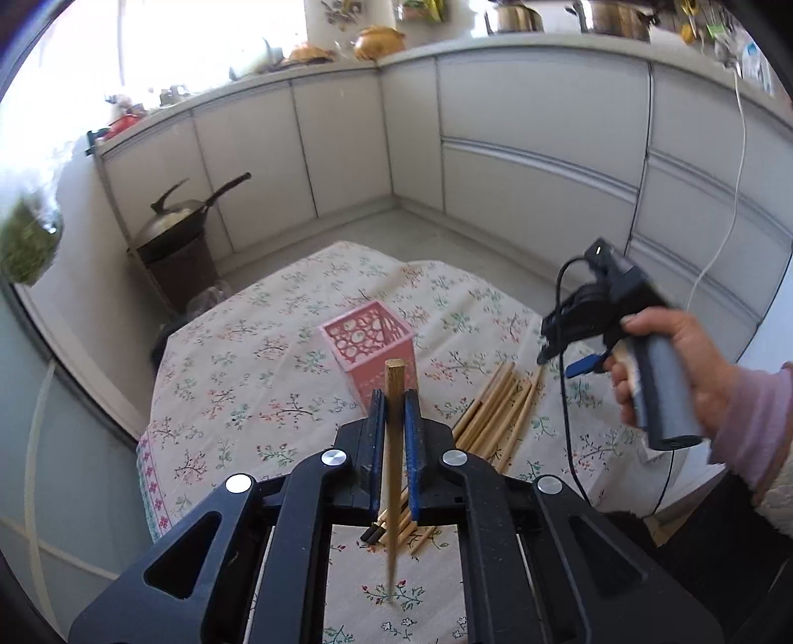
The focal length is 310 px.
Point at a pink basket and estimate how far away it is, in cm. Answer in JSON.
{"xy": [367, 336], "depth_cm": 35.4}
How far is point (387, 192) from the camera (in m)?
1.43
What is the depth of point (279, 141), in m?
1.00
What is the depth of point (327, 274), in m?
0.57
